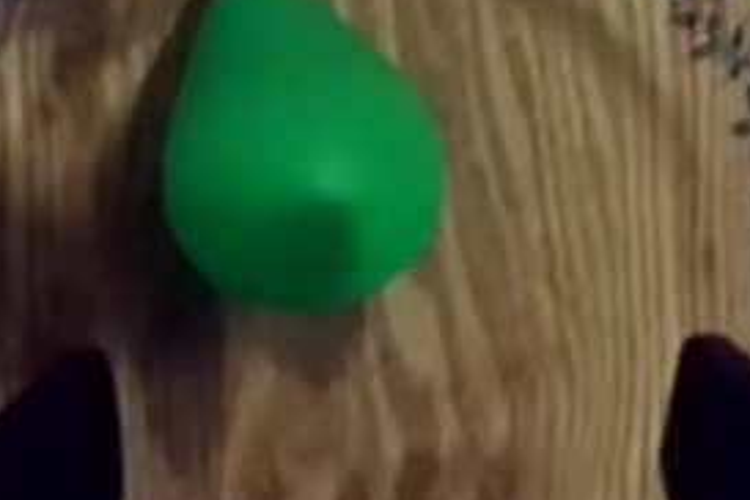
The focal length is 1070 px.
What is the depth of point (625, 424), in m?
0.317
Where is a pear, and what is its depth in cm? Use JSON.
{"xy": [300, 146], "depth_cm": 24.1}
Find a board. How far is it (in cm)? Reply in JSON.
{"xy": [603, 201], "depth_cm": 31.7}
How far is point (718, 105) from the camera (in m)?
0.319
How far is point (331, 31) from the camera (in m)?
0.261
